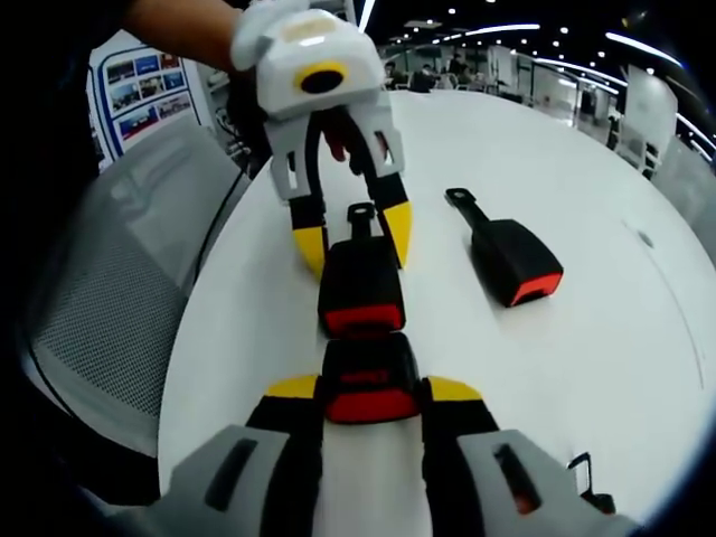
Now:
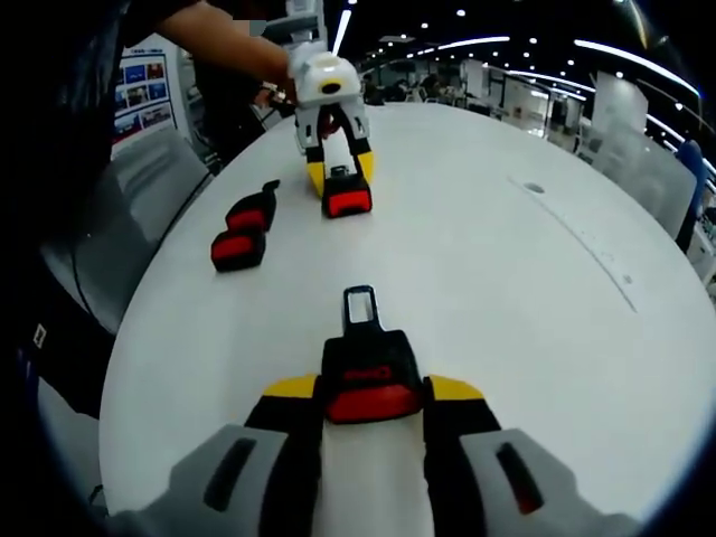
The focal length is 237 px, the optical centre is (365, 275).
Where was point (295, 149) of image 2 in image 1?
hidden
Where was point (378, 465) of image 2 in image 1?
moved
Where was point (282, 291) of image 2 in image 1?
hidden
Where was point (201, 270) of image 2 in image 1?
hidden
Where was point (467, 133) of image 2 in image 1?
[546, 140]
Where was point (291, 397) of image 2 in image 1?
on the gripper
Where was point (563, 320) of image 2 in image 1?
out of view
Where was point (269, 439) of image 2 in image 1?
on the gripper
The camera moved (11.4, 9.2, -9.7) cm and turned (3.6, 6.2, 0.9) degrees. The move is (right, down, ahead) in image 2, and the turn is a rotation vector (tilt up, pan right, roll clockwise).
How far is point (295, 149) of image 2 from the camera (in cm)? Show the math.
Match in image 1: hidden, so can't triangulate
Depth ≈ 49.5 cm
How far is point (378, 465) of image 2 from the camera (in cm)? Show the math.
Match in image 1: it moved, so can't triangulate
Depth ≈ 9.4 cm
